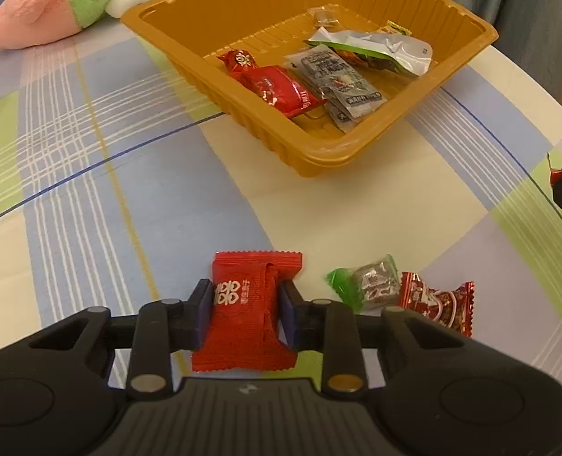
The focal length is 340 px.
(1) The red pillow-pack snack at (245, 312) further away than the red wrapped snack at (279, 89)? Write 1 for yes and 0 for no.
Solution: 0
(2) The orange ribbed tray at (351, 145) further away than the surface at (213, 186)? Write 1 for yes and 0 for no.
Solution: 0
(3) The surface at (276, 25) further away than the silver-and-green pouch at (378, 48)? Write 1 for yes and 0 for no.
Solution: 1
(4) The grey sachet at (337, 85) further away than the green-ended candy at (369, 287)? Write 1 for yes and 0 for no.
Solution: 1
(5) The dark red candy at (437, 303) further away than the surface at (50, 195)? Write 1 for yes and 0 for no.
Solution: 0
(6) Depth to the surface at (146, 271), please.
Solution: 7.1 in from the camera.
